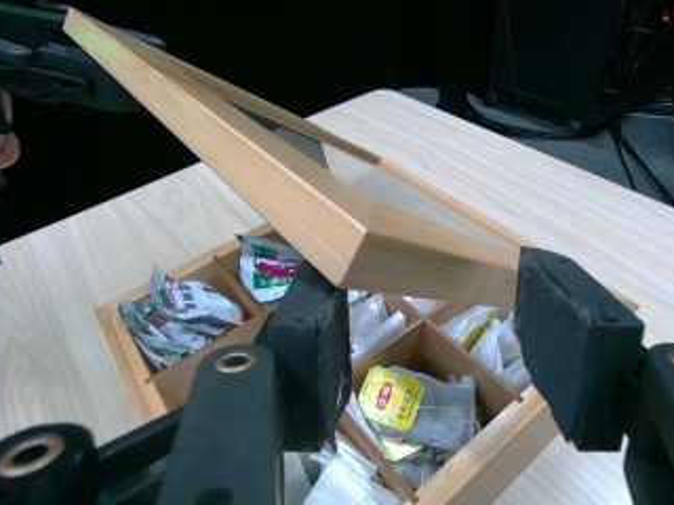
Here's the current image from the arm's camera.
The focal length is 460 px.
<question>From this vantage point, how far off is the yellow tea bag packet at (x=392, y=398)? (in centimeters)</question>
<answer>24.3 centimetres</answer>
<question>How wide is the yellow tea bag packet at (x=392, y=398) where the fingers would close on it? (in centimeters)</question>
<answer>3.1 centimetres</answer>
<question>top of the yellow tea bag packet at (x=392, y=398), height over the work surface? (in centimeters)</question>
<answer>6.8 centimetres</answer>
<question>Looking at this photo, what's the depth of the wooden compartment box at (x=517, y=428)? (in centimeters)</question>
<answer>21.4 centimetres</answer>
